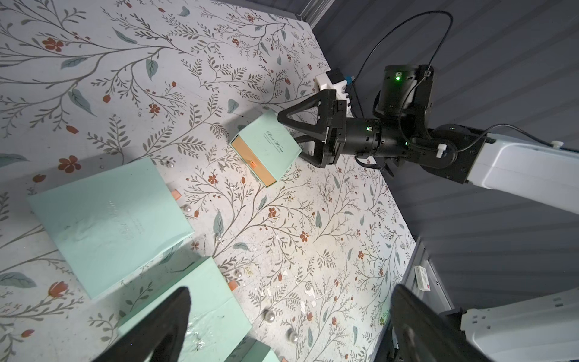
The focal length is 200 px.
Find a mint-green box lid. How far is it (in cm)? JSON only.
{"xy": [218, 327], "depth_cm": 21.3}
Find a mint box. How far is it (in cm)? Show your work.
Position in the image: (264, 145)
Edges: (249, 124), (286, 171)
Apparent size = √((286 − 249)² + (171 − 124)²) = 60 px
Actual size ≈ 9.1 cm
Distance = focal length × actual size ÷ apparent size = 200 × 9.1 ÷ 60 = 30.3 cm
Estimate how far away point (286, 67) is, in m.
0.476
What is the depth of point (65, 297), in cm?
18.0
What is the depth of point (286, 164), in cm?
33.8
